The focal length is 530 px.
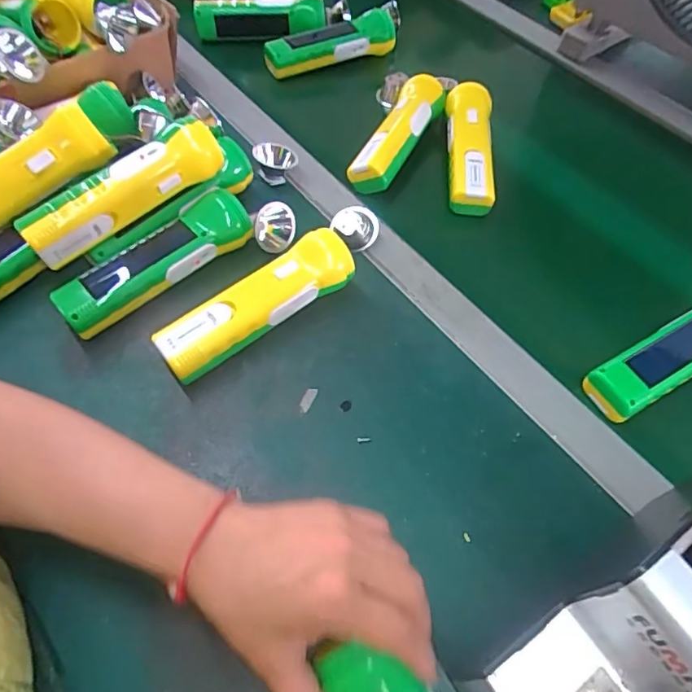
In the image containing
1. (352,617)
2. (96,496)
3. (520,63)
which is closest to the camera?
(352,617)

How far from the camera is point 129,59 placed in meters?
0.519

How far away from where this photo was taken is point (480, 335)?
1.430 feet

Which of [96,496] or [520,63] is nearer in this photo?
[96,496]

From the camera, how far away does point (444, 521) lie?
1.169 feet

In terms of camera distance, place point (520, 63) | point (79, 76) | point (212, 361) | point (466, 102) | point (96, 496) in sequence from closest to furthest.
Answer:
point (96, 496) → point (212, 361) → point (79, 76) → point (466, 102) → point (520, 63)

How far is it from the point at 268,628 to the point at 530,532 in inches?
7.39

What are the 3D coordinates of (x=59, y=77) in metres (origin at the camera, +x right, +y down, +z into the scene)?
(-0.265, -0.249, 0.484)

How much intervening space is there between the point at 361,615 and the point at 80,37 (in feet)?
1.971

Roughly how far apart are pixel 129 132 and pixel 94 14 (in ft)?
0.500

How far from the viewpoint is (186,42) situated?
2.145 ft

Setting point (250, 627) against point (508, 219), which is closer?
point (250, 627)

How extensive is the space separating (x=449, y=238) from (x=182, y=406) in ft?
1.228

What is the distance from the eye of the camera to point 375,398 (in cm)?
40.2

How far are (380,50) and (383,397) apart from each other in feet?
1.606

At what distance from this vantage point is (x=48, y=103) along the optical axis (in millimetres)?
476

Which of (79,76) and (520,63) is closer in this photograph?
(79,76)

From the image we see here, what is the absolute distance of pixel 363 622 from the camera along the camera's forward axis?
0.252 meters

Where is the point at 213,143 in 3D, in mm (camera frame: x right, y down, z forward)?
(-110, -169, 434)

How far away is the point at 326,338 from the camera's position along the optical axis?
1.404ft

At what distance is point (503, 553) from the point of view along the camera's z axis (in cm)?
34.5

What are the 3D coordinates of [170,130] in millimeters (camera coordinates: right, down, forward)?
(-147, -181, 438)

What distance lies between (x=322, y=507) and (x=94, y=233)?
27.8 centimetres
